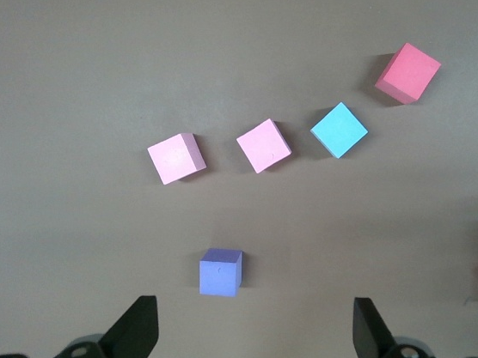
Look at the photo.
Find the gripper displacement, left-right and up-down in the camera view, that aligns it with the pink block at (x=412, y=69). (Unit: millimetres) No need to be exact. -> Right 204 mm, up 209 mm.
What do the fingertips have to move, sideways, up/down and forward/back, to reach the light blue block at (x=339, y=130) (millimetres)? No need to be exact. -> Right 103 mm, up 122 mm, forward 341 mm.
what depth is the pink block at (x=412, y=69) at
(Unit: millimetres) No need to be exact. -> 474 mm.
